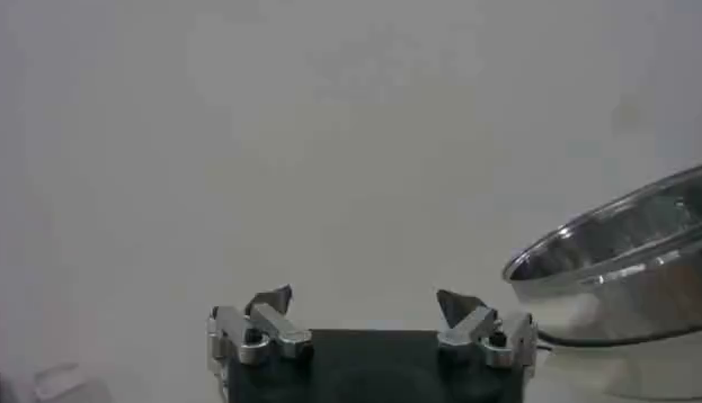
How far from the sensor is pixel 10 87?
0.670 metres

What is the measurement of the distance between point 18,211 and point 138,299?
27.0cm

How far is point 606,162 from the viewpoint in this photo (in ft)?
2.682

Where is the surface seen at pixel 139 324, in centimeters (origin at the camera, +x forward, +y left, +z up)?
(67.2, 38.9, -22.6)

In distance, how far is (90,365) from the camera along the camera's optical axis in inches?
25.96

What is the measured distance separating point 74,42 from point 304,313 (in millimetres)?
665

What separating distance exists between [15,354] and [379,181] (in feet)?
2.403

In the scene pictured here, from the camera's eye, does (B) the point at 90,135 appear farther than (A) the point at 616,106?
No

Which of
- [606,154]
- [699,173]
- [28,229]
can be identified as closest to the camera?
[699,173]

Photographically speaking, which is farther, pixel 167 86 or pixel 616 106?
pixel 616 106

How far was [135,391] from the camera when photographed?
2.169 ft

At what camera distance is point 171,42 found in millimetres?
704

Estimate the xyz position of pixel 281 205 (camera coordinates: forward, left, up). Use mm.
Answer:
(712, 134, -8)

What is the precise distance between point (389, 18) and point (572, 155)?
496 mm

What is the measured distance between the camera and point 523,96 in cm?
82.1

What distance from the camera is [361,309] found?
27.67 inches

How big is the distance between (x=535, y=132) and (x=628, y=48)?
336 millimetres

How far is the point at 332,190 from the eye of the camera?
2.384ft

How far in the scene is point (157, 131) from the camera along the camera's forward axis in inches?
27.32

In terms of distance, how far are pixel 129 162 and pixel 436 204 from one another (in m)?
0.596

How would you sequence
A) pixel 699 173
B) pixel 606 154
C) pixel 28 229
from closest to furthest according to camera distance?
pixel 699 173 → pixel 28 229 → pixel 606 154

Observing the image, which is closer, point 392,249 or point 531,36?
point 392,249

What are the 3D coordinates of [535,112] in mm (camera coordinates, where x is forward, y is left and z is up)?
(819, -406, 197)
